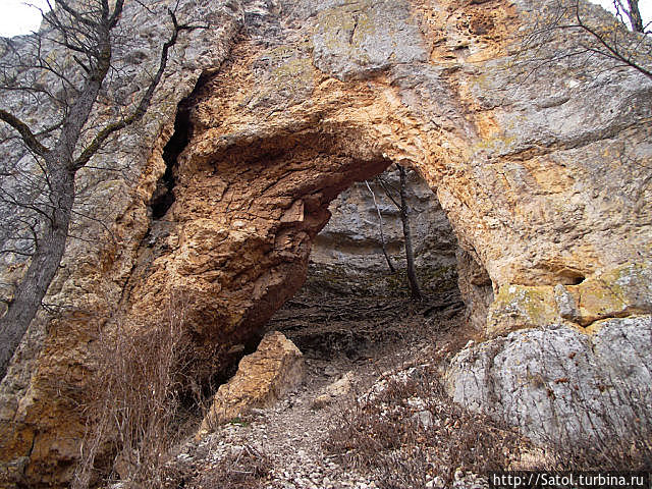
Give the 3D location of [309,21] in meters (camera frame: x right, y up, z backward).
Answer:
(-0.33, 4.37, -8.30)

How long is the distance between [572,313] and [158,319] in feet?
17.7

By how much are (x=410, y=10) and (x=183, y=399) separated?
25.4 feet

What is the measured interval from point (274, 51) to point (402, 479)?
24.5ft

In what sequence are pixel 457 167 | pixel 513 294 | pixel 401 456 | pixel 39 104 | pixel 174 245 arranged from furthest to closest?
1. pixel 39 104
2. pixel 174 245
3. pixel 457 167
4. pixel 513 294
5. pixel 401 456

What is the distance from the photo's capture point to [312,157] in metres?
7.59

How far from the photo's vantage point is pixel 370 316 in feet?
33.4

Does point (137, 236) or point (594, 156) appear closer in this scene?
point (594, 156)

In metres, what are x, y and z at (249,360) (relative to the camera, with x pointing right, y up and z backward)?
(-1.33, -2.00, -7.31)

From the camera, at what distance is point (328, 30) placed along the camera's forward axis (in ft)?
25.3

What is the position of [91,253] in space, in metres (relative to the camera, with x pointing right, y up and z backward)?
(-3.39, -0.13, -6.11)

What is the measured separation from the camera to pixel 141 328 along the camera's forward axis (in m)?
6.11

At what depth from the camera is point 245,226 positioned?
7230 millimetres

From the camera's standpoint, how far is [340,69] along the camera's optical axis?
23.2ft

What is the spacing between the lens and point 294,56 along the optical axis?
7789 mm

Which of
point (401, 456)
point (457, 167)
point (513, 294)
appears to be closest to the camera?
point (401, 456)

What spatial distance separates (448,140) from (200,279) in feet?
14.3

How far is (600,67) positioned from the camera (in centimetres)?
558

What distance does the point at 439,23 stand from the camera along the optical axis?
281 inches

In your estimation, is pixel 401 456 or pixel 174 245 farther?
pixel 174 245

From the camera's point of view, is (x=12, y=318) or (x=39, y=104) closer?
(x=12, y=318)

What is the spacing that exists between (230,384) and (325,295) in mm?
4857

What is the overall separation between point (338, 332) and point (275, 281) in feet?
8.26
